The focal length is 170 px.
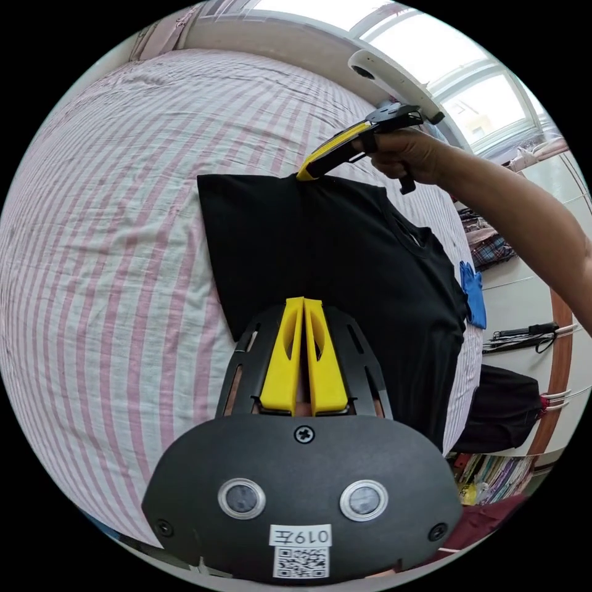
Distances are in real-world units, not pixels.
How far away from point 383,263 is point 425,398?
0.342m

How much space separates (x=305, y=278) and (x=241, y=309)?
0.311 feet

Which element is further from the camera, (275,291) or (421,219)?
(421,219)

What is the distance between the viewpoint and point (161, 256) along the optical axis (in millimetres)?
170

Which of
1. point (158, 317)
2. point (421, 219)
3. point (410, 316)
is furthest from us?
point (421, 219)

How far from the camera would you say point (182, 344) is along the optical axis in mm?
169

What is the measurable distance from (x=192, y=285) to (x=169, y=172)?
0.193 metres

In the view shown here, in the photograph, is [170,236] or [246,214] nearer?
[170,236]

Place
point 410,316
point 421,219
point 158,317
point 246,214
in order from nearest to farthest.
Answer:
point 158,317 < point 246,214 < point 410,316 < point 421,219

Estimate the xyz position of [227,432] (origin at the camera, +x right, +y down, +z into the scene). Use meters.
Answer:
(-0.024, 0.044, 0.046)

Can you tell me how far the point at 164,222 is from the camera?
0.174 metres

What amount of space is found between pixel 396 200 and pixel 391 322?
0.369 meters

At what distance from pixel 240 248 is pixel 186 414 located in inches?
8.48

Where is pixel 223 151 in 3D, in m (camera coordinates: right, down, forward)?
(-0.133, -0.265, 0.223)

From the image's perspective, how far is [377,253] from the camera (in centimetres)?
30.9

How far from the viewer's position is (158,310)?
0.531 feet

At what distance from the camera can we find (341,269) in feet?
0.860

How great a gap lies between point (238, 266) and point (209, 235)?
5.9 cm

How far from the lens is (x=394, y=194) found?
16.39 inches

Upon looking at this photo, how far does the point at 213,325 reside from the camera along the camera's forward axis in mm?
188

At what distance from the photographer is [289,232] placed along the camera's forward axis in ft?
0.784

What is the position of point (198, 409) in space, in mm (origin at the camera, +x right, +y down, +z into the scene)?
(-116, 124, 158)
